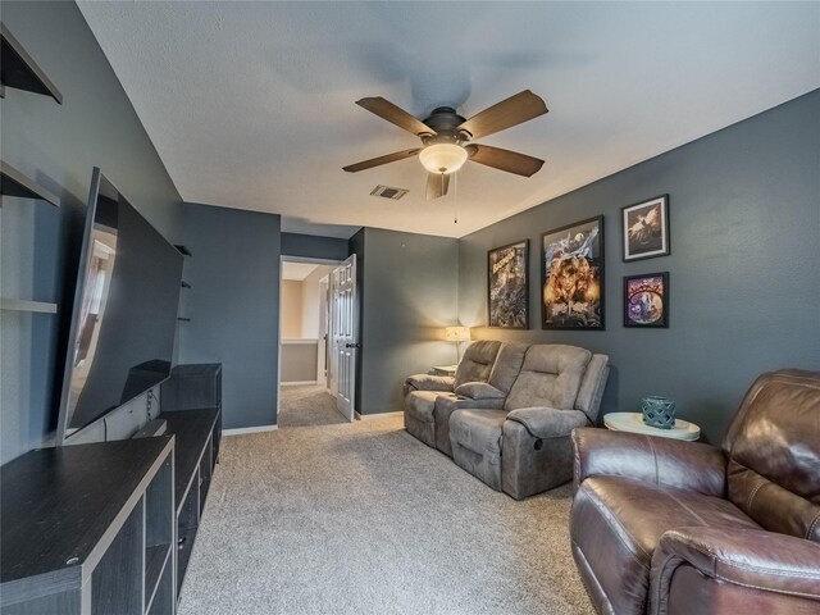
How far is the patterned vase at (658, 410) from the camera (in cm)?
223.8
